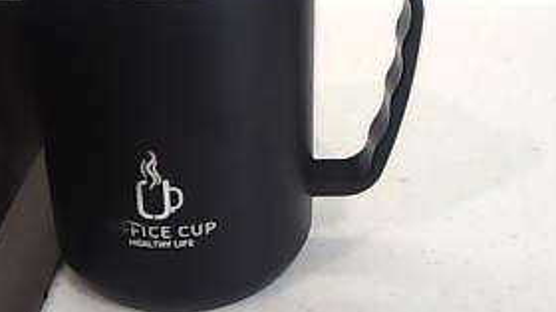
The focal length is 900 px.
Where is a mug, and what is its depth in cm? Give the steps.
Pixel: (171, 114)
Opposite edges: (40, 115), (415, 68)
Size in the image = sqrt((415 - 40)^2 + (115 - 68)^2) = 378 px
Real size: about 10.8 cm
Distance from the camera = focal length * real size / size in the image = 900 * 10.8 / 378 = 25.7 cm
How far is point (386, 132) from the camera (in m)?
0.275
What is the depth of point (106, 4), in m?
0.221
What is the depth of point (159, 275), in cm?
25.5
